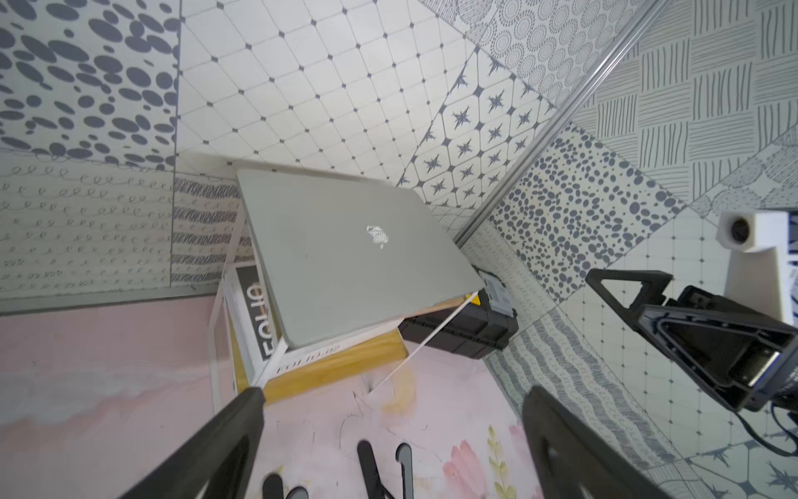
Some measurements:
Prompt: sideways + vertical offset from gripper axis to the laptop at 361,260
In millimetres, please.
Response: Move the gripper 36 millimetres to the left and 69 millimetres down.

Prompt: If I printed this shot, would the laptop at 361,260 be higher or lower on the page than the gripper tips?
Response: In the shot, the laptop at 361,260 appears higher than the gripper tips.

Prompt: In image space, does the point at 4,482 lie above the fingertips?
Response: No.

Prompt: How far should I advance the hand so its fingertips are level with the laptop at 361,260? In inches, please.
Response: 8.2 inches more.

